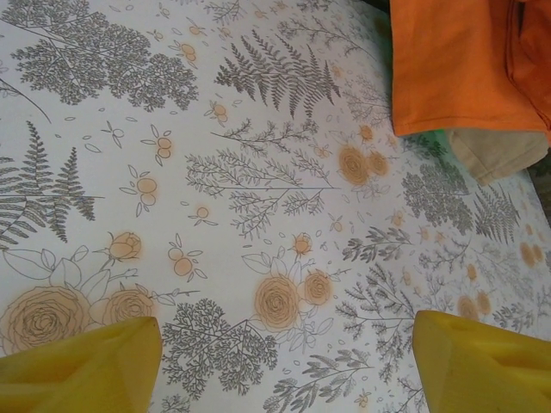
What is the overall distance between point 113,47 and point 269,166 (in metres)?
0.150

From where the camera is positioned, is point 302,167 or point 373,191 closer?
point 302,167

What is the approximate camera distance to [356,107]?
0.392 metres

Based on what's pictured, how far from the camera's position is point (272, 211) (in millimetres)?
281

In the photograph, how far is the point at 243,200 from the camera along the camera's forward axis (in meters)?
0.268

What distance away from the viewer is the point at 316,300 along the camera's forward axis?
27.6 centimetres

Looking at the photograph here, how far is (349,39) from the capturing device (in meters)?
0.431

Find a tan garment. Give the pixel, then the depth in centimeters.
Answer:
(495, 150), 39.0 centimeters

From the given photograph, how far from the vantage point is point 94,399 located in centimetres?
6.4

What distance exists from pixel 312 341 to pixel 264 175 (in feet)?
0.461

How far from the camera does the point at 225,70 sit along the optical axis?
0.301 m

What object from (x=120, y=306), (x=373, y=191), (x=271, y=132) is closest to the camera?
(x=120, y=306)

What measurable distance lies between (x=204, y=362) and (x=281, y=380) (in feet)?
0.197

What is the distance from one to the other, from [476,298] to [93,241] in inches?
16.42

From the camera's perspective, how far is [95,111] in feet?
0.744

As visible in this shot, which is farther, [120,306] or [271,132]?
[271,132]

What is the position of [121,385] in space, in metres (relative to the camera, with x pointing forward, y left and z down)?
(0.074, 0.035, 0.040)

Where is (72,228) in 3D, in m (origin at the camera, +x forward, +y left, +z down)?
(0.198, 0.123, 0.013)
